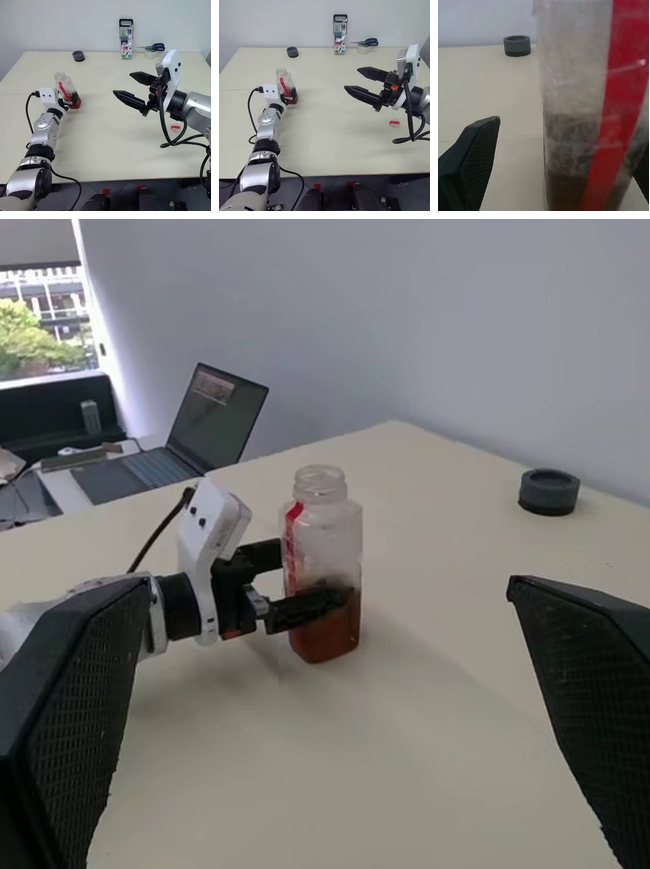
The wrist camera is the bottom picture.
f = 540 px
### What's the depth to the spot at x=310, y=445, in centimeters?
~83.1 cm

### The spot at x=366, y=772 and the spot at x=351, y=382: which is further from the camera?
The spot at x=351, y=382

### How far away does the little brown drink at x=326, y=626 sit from the point where this was shot, in centimeters?
~41.4 cm

### Please compare the spot at x=409, y=725 and the spot at x=222, y=463 and say which is nearer to the camera.
The spot at x=409, y=725

### need distance the spot at x=20, y=697 to the little brown drink at x=326, y=626
Report lengths in centimeters.
~36.0 cm

